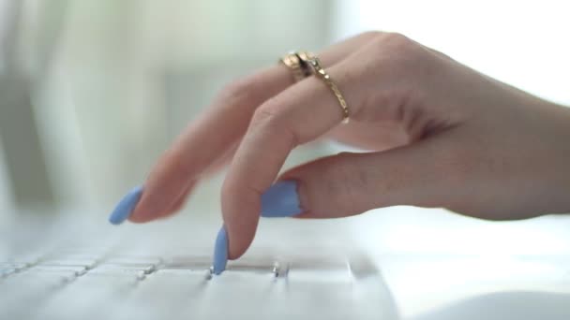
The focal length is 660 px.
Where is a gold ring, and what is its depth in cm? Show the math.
Location: (327, 81)
Endpoints: (307, 53), (349, 118)
Size in pixels = √((349 - 307)² + (118 - 53)²) = 77 px
Physical size ≈ 1.9 cm
Depth = focal length × physical size / size in pixels = 660 × 1.9 / 77 = 16.3 cm
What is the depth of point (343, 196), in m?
0.155
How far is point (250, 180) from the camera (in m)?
0.153
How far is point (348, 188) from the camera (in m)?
0.154
